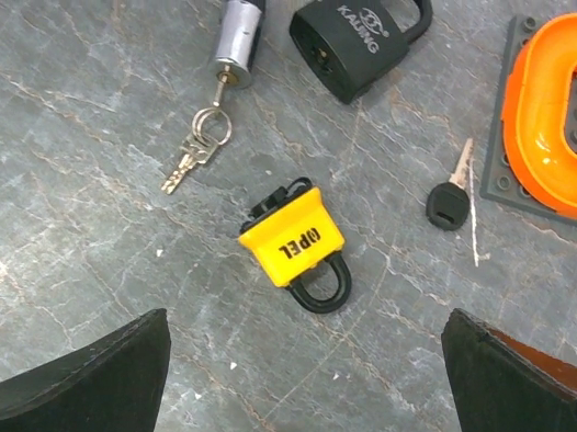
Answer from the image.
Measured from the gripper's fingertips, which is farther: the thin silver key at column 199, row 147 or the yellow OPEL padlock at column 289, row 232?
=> The thin silver key
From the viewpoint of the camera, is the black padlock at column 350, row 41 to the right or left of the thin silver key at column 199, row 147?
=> Right
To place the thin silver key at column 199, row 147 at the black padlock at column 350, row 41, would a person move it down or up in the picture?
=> Up
